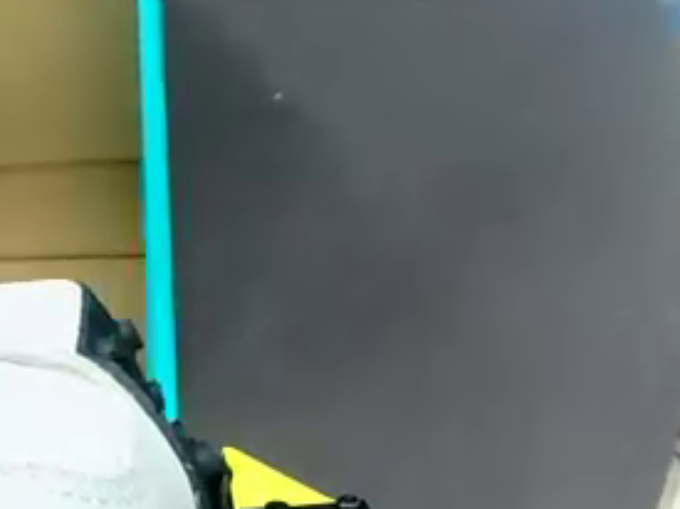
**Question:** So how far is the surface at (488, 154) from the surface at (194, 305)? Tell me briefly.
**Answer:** I get 27.3 centimetres.

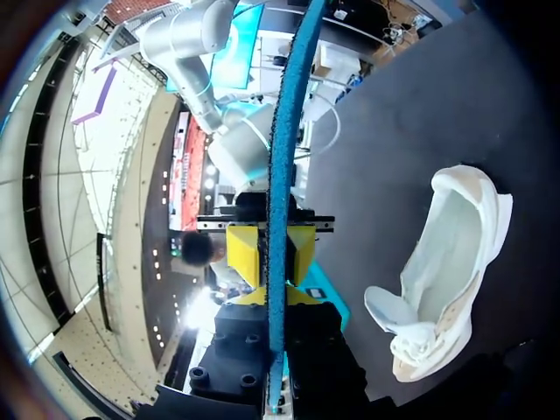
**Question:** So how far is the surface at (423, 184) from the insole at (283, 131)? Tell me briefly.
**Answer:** I get 30.3 centimetres.

